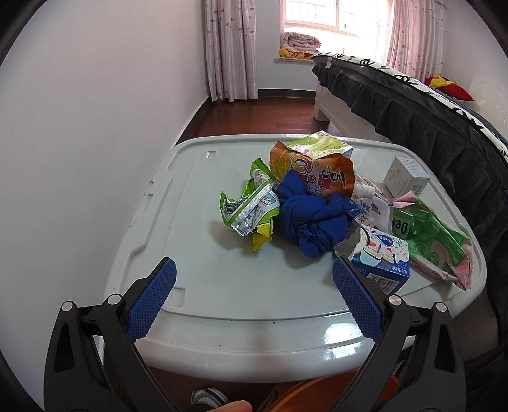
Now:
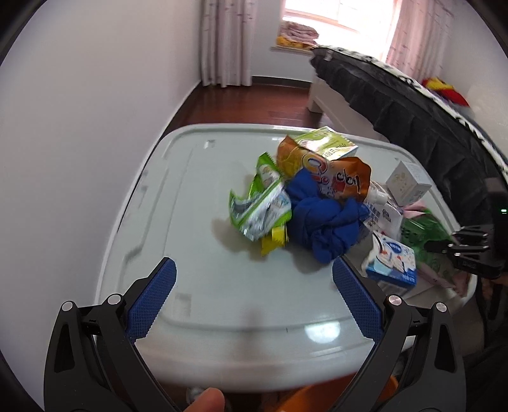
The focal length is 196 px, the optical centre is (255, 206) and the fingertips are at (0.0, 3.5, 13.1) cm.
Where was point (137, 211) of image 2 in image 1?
[142, 216]
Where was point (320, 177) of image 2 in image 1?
[307, 175]
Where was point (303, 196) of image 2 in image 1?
[290, 194]
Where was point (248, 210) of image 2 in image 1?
[238, 209]
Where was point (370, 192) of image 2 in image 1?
[357, 186]
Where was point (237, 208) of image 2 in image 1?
[229, 208]
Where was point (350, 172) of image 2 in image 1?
[334, 168]
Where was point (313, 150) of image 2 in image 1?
[302, 151]
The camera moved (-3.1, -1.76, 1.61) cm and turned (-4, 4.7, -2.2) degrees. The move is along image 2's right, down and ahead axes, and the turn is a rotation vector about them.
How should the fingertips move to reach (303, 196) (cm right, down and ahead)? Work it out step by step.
Same point in image 1: (290, 194)
Lens distortion: small
Without the rotation = (290, 194) rotated by (4, -4.7, 2.2) degrees = (274, 181)
Parallax in x = 274 - 303 = -29 px
Pixels from centre = 274 - 255 = 19 px
Depth = (focal length * move right - pixels from centre * move ahead) / parallax = (196 * (-3.1) - 19 * 1.61) / (-29) = (-607.6 - 30.59) / (-29) = -638.19 / (-29) = 22.0 cm
Right of the camera = (x - centre x) * depth / focal length = (303 - 255) * 22.0 / 196 = 5.4 cm
Down from the camera = (y - centre y) * depth / focal length = (196 - 206) * 22.0 / 196 = -1.1 cm
From the fingertips = (right, down, depth) - fingertips = (5.4, -1.1, 22.0) - (0.0, 3.5, 13.1) = (5.4, -4.6, 8.9) cm
Would closing now pinch that exact spot? no
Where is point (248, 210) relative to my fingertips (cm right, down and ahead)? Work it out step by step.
Same point in image 1: (238, 209)
Lens distortion: small
Without the rotation = (238, 209) rotated by (4, -4.7, 2.2) degrees = (222, 194)
Parallax in x = 222 - 248 = -26 px
Pixels from centre = 222 - 255 = -33 px
Depth = (focal length * move right - pixels from centre * move ahead) / parallax = (196 * (-3.1) - (-33) * 1.61) / (-26) = (-607.6 - (-53.13)) / (-26) = -554.47 / (-26) = 21.3 cm
Right of the camera = (x - centre x) * depth / focal length = (248 - 255) * 21.3 / 196 = -0.8 cm
Down from the camera = (y - centre y) * depth / focal length = (210 - 206) * 21.3 / 196 = 0.4 cm
From the fingertips = (right, down, depth) - fingertips = (-0.8, 0.4, 21.3) - (0.0, 3.5, 13.1) = (-0.8, -3.1, 8.2) cm
Would closing now pinch that exact spot? no
